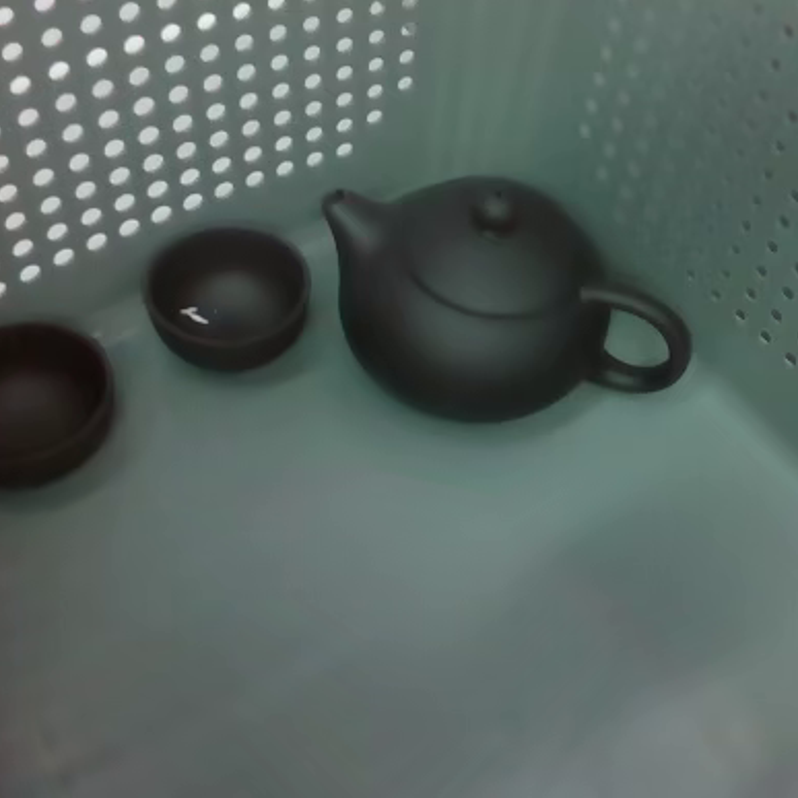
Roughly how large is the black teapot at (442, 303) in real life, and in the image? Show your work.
True size ~ 8.1 cm
Edge pixels: (340, 313), (621, 286)
Size in the image = sqrt((621 - 340)**2 + (313 - 286)**2) = 282 px
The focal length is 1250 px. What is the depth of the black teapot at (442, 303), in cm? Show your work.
Distance from the camera = focal length * true size / size in the image = 1250 * 8.1 / 282 = 35.9 cm
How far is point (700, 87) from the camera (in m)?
0.334
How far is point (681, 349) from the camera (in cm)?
36.6
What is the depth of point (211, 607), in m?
0.322
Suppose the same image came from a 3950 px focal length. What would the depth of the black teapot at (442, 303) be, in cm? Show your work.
Distance from the camera = focal length * true size / size in the image = 3950 * 8.1 / 282 = 113.5 cm
